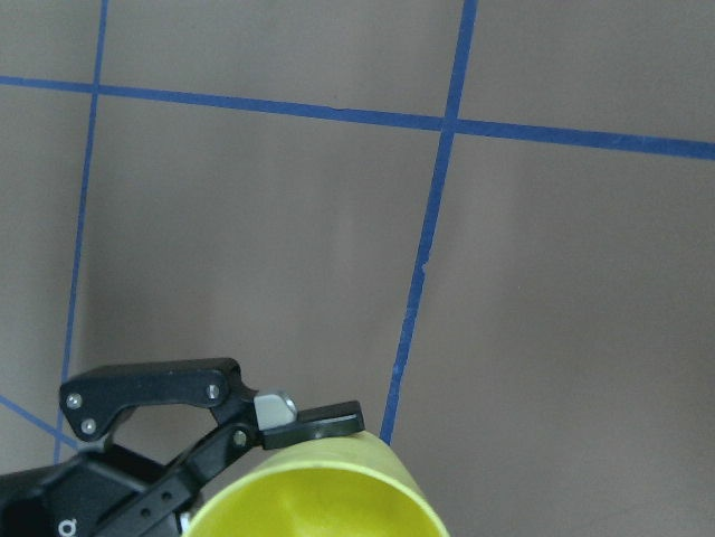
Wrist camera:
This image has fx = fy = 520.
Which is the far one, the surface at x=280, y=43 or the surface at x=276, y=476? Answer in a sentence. Comparing the surface at x=276, y=476 and the surface at x=280, y=43, the more distant object is the surface at x=280, y=43.
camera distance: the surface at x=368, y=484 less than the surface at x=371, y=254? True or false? True.
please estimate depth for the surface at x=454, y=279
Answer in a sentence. The distance from the camera to the surface at x=454, y=279 is 0.37 m.
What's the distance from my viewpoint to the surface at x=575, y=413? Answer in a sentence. The surface at x=575, y=413 is at a depth of 0.34 m.
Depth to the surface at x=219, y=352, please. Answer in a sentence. Along the camera's viewing axis, the surface at x=219, y=352 is 0.48 m out.
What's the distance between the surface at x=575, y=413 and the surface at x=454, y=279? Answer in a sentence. Measured point to point, the surface at x=575, y=413 and the surface at x=454, y=279 are 0.12 m apart.
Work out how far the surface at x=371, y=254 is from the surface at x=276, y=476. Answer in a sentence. The surface at x=371, y=254 and the surface at x=276, y=476 sit about 0.22 m from each other.
